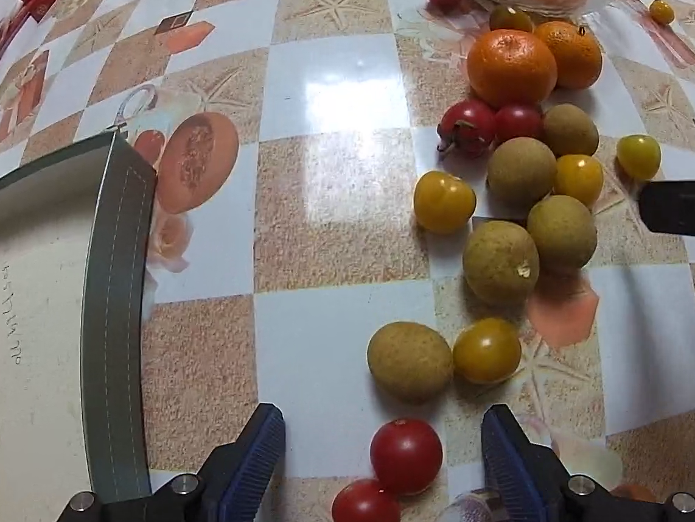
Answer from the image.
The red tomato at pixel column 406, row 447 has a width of 2.1 cm.
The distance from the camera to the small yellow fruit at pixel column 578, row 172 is 11.9 cm.
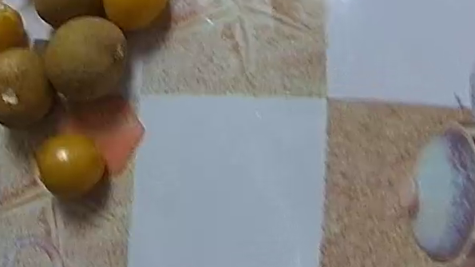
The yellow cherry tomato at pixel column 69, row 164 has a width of 2.1 cm.
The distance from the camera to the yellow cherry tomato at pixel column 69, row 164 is 15.4 cm.
